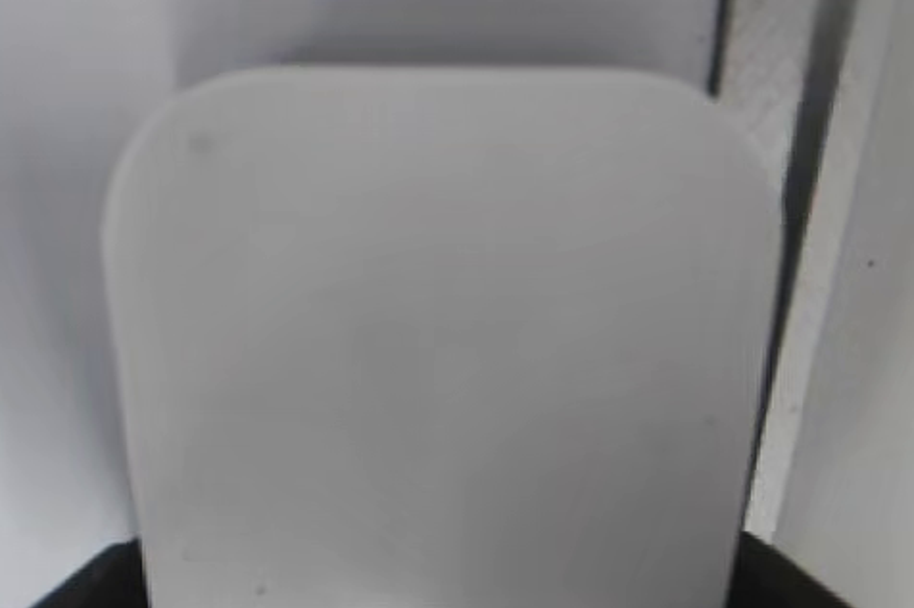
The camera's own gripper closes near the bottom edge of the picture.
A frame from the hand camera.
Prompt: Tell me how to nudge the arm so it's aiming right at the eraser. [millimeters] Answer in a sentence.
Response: Getting the TCP in line with the eraser takes 0 millimeters to the right and 32 millimeters up.

